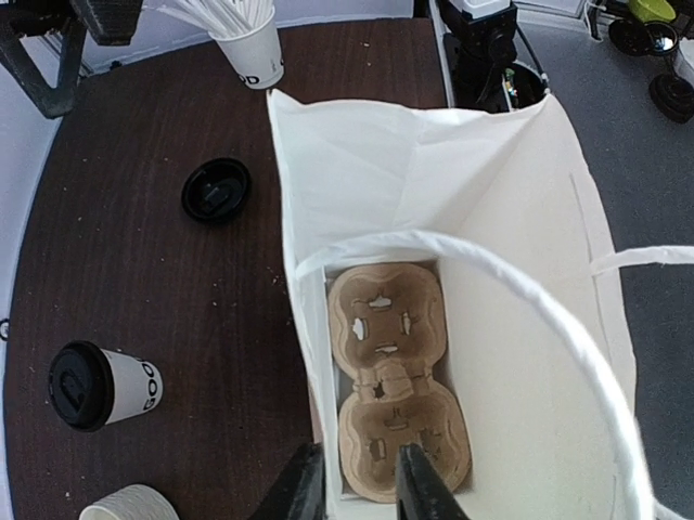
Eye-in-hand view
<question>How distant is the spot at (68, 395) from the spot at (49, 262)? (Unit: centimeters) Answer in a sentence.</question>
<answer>The distance separating the spot at (49, 262) and the spot at (68, 395) is roughly 30.6 centimeters.</answer>
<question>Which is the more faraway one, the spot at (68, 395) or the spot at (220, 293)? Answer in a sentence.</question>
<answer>Of the spot at (68, 395) and the spot at (220, 293), the one sitting further away is the spot at (220, 293).</answer>
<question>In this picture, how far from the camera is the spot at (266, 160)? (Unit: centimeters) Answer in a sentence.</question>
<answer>From where the picture was taken, the spot at (266, 160) is about 43.2 centimeters away.</answer>
